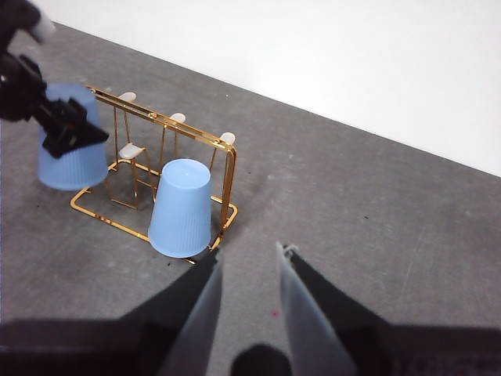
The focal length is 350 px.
Q: The length of the pale blue cup at pixel 180,225 is what?
A. 122 mm
B. 171 mm
C. 240 mm
D. 336 mm
A: A
Q: Let's figure out how wide the pale blue cup at pixel 180,225 is.
A. 38 mm
B. 66 mm
A: B
Q: From where this photo was taken, how far away is the pale blue cup at pixel 180,225?
A. 411 mm
B. 608 mm
A: A
